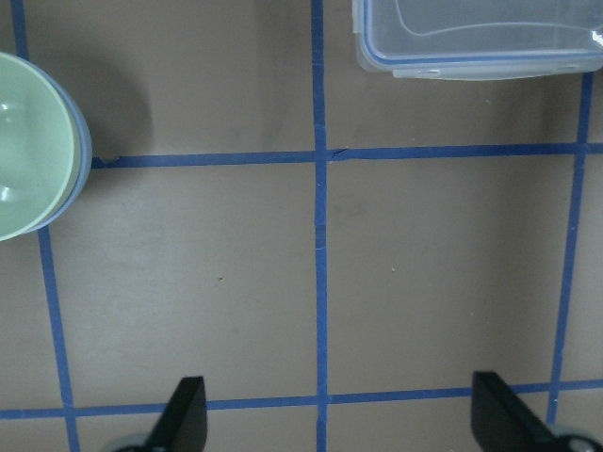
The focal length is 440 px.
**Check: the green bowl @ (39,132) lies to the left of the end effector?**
yes

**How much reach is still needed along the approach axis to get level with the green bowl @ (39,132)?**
20.6 cm in the pointing direction.

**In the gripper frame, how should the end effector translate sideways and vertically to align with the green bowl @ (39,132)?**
Go 22.6 cm to the left and 11.1 cm up.

